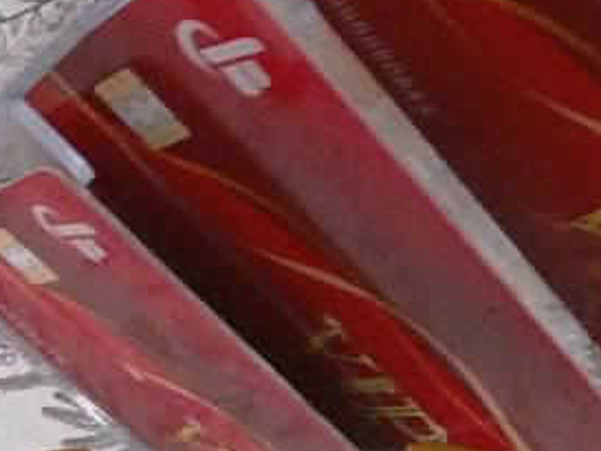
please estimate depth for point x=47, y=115 approximately 10.6 cm
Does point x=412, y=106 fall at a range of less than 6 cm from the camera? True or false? false
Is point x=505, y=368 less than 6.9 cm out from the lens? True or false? false
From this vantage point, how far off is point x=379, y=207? approximately 9.2 cm
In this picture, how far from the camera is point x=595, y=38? approximately 8.2 cm
